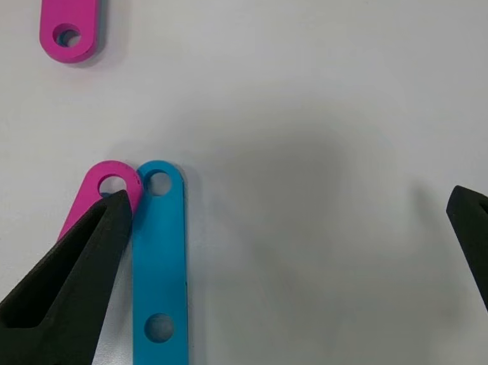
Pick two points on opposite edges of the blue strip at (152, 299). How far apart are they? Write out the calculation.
Actual span ≈ 1.8 cm
Edge pixels: (133, 299), (187, 299)
Span in the image = 187 − 133 = 54 px
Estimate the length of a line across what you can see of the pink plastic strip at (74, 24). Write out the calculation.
Actual span ≈ 2.0 cm
Edge pixels: (41, 23), (98, 25)
Span in the image = √((98 − 41)² + (25 − 23)²) = 57 px
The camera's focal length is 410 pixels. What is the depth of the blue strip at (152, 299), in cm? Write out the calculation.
Depth = focal length × actual span ÷ span in the image = 410 × 1.8 ÷ 54 = 13.7 cm
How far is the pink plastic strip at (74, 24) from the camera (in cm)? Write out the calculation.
Depth = focal length × actual span ÷ span in the image = 410 × 2.0 ÷ 57 = 14.4 cm
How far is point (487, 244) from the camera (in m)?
0.106
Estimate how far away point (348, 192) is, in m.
0.165
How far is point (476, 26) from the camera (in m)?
0.190
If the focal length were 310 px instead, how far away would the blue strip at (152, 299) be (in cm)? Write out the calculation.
Depth = focal length × actual span ÷ span in the image = 310 × 1.8 ÷ 54 = 10.3 cm
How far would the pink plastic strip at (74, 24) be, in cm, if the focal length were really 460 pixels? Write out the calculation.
Depth = focal length × actual span ÷ span in the image = 460 × 2.0 ÷ 57 = 16.1 cm
